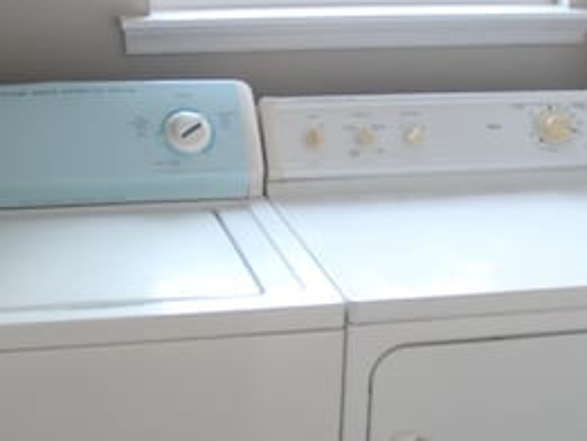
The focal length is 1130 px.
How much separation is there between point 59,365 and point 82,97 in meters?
0.64

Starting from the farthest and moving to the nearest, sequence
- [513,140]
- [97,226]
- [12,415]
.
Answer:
1. [513,140]
2. [97,226]
3. [12,415]

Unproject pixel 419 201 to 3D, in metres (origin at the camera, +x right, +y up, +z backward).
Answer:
(0.22, 0.03, -1.98)

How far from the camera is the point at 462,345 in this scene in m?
1.58

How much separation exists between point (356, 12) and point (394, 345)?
34.9 inches

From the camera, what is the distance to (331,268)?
1.65 m

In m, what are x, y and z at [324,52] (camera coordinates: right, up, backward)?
(0.06, 0.33, -2.22)

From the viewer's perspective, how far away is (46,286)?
154 cm

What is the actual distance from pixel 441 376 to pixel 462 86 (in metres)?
0.89

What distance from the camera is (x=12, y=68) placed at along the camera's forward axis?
2.08m

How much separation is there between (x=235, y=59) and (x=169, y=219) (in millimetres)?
468

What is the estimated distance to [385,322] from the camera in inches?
60.5

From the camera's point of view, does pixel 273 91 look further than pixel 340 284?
Yes

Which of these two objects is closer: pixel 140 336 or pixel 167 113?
pixel 140 336

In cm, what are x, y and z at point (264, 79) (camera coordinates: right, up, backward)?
(-6, 28, -221)

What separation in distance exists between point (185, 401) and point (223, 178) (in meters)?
0.54

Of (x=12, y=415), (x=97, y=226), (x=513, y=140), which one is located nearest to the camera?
(x=12, y=415)

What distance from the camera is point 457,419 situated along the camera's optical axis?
5.28 ft

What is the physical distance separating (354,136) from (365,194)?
0.11 m

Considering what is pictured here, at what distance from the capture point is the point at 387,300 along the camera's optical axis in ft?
5.04

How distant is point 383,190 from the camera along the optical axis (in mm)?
2027

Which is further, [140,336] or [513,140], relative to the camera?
[513,140]

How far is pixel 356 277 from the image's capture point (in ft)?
5.29
